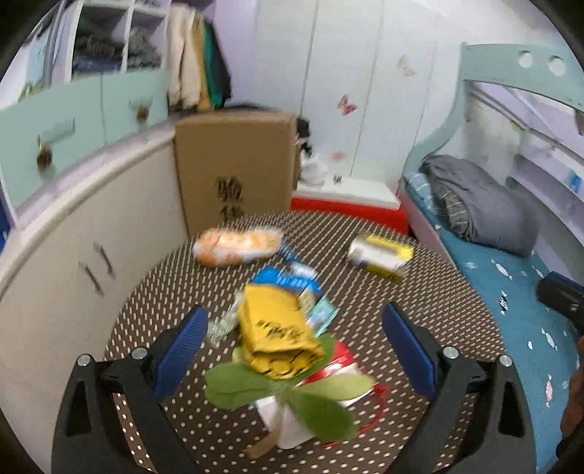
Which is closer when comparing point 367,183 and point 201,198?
point 201,198

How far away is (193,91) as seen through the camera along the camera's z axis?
716 mm

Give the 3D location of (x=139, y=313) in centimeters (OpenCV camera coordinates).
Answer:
(-19.7, 8.9, 22.7)

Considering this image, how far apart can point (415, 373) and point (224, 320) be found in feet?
0.698

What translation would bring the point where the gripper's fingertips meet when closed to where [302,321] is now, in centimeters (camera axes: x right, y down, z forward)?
(0.8, 3.6, 6.6)

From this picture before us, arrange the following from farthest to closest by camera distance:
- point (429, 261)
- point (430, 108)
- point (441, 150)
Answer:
1. point (441, 150)
2. point (430, 108)
3. point (429, 261)

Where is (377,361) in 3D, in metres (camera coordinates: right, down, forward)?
(0.095, 0.133, 0.217)

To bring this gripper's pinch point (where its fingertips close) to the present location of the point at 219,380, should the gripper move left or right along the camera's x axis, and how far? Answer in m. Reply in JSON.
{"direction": "left", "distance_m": 0.068}

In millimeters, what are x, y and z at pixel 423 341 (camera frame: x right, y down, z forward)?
(53, 40, 75)

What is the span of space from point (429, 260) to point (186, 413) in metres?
0.435

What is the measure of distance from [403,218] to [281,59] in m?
1.238

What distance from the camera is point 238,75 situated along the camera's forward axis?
3.393 ft

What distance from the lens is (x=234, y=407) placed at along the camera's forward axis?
15.6cm

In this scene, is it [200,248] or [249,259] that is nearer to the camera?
[200,248]

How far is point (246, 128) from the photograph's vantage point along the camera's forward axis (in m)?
0.662

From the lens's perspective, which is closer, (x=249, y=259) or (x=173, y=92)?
(x=249, y=259)

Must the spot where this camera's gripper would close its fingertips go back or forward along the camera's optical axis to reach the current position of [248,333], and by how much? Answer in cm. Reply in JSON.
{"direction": "forward", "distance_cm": 3.7}

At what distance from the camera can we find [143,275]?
642 millimetres

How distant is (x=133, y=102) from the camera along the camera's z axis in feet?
1.626

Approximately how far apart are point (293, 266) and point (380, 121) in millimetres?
1351

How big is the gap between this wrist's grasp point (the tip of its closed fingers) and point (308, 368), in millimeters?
83

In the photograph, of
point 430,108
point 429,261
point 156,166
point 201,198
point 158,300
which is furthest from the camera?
point 430,108

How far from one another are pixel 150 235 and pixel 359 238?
698 mm

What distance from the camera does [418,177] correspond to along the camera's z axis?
1.311 meters

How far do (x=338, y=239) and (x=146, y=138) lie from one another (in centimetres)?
80.4

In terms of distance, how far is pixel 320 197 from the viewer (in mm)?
1257

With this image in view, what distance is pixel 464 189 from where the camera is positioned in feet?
3.092
